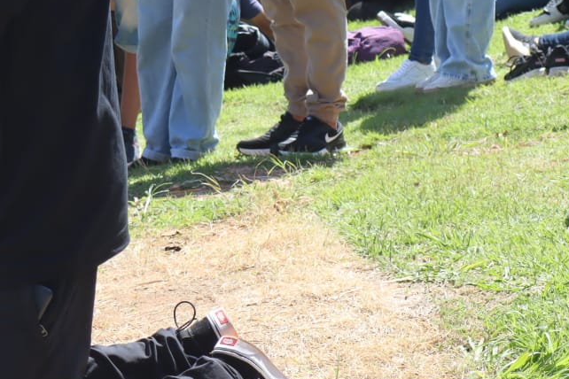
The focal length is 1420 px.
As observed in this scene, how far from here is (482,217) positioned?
15.5 feet

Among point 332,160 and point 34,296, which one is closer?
point 34,296

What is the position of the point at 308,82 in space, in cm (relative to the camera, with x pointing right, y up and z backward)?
(11, 47, -620)

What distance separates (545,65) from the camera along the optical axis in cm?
735

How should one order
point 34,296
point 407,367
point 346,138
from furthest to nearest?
1. point 346,138
2. point 407,367
3. point 34,296

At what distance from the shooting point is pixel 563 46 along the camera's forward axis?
7.42 meters

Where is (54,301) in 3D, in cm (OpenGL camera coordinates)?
(-47, -23, -290)

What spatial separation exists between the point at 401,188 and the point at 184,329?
1.85 m

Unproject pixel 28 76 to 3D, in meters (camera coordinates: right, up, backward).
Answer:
(-0.51, 0.23, -2.82)

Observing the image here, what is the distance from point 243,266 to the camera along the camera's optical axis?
471cm

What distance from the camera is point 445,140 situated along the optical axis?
241 inches

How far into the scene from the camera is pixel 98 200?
290 cm

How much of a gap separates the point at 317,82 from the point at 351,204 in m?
1.10

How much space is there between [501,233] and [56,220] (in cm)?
200

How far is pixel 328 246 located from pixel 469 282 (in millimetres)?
688

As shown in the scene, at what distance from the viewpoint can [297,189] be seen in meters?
5.57

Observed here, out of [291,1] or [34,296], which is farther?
[291,1]

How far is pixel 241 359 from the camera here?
3.38 metres

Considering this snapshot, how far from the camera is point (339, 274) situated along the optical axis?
4.45m

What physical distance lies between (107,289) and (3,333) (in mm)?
1849

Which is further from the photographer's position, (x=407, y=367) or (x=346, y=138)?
(x=346, y=138)

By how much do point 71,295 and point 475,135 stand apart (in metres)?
3.45

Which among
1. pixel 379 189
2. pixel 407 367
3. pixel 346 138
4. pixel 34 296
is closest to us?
pixel 34 296
